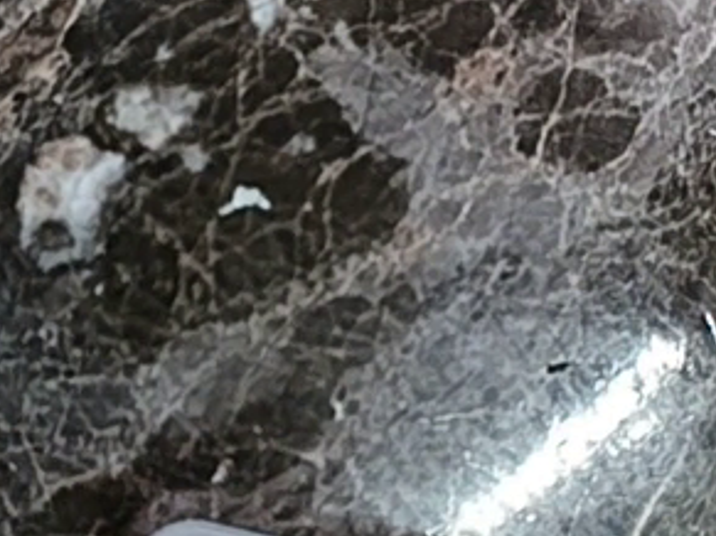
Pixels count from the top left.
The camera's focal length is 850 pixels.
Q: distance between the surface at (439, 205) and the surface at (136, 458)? 0.052 m
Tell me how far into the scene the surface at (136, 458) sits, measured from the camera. 0.105 m
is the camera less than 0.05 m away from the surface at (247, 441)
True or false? false
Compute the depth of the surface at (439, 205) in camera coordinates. 0.112 m
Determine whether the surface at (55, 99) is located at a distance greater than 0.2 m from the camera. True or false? false
